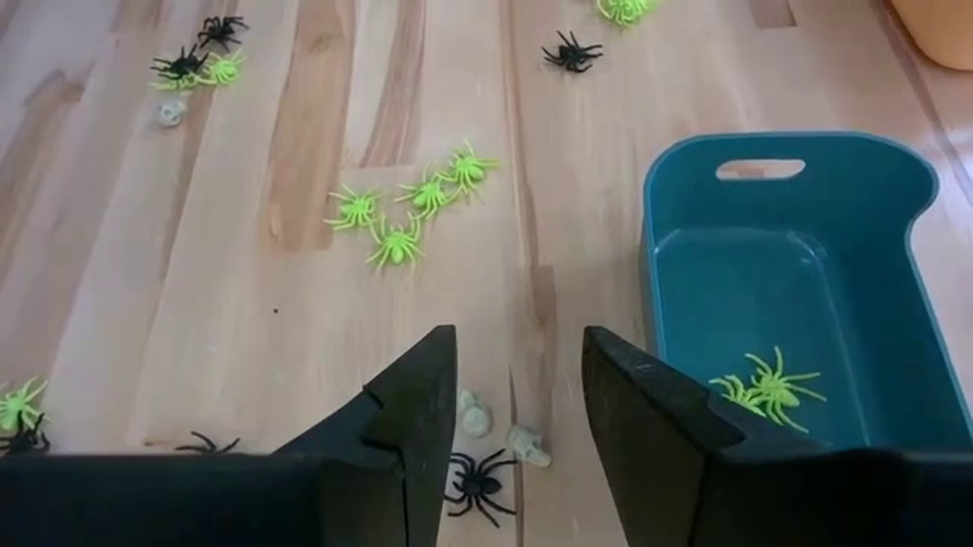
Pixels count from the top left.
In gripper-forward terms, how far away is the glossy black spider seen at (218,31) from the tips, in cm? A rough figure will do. Something like 26 centimetres.
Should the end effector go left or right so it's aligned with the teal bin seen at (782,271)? For the teal bin seen at (782,271), it's right.
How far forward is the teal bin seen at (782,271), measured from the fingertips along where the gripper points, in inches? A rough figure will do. 4 inches or so.
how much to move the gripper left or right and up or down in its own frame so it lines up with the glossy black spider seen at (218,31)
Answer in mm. Move the gripper 186 millimetres to the left and 90 millimetres up.
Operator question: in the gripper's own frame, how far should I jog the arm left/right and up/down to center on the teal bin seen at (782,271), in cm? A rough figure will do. The alignment correction needed for the teal bin seen at (782,271) in the end effector's frame is 12 centimetres to the right and 2 centimetres down.
